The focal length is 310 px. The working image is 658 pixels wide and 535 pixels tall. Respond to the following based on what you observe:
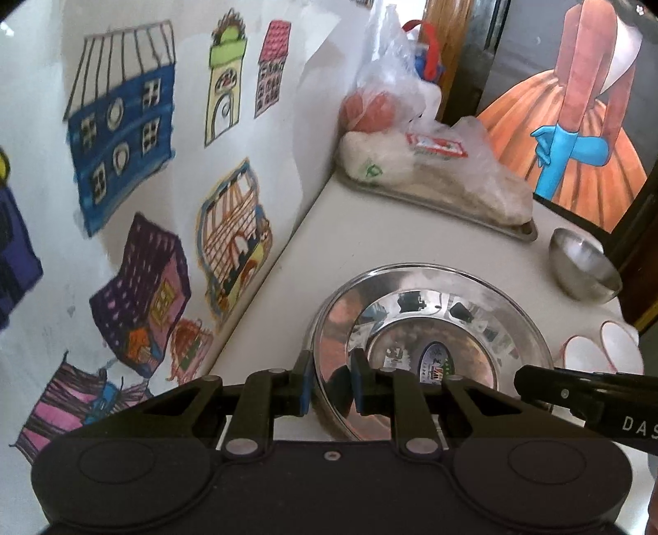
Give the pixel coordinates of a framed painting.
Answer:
[576,123]

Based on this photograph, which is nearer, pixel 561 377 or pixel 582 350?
pixel 561 377

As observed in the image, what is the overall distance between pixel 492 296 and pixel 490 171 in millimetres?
239

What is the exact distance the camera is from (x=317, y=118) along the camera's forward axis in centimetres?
27.9

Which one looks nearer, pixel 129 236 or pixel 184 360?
pixel 129 236

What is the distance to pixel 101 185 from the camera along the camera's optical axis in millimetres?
73

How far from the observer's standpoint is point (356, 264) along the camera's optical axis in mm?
296

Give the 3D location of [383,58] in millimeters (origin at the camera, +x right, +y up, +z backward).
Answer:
(69, 302, -327)

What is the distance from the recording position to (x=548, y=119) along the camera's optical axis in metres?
0.55

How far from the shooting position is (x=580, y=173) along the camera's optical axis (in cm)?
60.8

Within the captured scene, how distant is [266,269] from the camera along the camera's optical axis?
0.849 feet

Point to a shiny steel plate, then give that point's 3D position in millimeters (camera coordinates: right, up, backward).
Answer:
(432, 329), at (68, -31, -200)

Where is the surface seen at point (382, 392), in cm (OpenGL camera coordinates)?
(1.7, -3.6, -9.7)

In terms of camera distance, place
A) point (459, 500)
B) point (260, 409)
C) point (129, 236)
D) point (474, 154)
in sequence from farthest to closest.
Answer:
1. point (474, 154)
2. point (129, 236)
3. point (260, 409)
4. point (459, 500)

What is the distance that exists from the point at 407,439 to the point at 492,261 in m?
0.33

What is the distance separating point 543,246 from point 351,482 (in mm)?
467

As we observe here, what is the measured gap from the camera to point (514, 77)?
20.09 inches

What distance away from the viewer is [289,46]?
155mm

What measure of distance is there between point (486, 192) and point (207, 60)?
0.36 m
